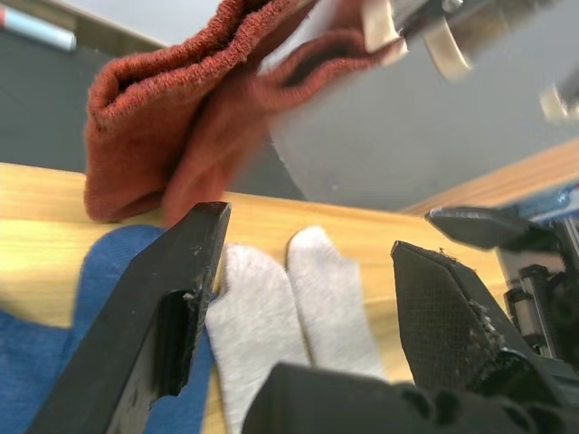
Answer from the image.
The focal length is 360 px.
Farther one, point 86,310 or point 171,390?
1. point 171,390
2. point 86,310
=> 2.
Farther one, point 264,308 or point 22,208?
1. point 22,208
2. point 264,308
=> 2.
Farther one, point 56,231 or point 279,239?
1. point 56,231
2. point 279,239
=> 2.
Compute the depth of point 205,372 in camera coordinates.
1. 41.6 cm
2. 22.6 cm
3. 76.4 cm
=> 2.
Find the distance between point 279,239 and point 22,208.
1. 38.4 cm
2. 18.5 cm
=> 2.
